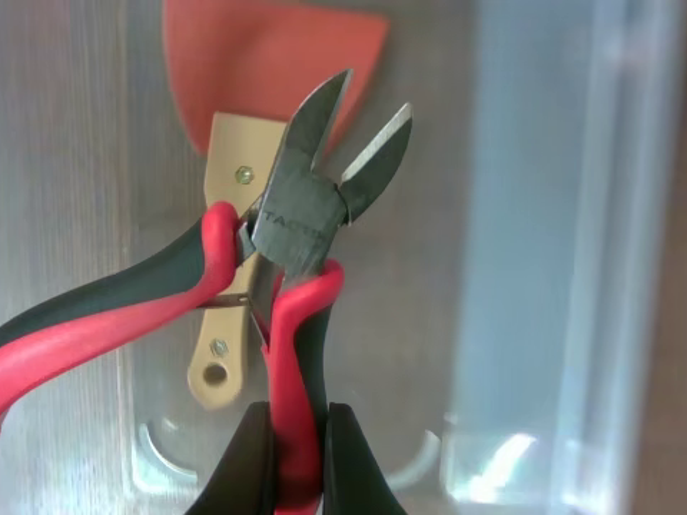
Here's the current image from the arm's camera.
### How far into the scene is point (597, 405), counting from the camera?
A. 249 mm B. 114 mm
A.

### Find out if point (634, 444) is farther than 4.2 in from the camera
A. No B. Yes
B.

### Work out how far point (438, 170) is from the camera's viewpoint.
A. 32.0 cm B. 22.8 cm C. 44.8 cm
B.

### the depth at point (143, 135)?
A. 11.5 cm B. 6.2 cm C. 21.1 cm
C.

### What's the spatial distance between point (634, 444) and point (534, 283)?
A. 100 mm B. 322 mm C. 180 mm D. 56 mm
A.

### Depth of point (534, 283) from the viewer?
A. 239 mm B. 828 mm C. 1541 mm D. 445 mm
A.

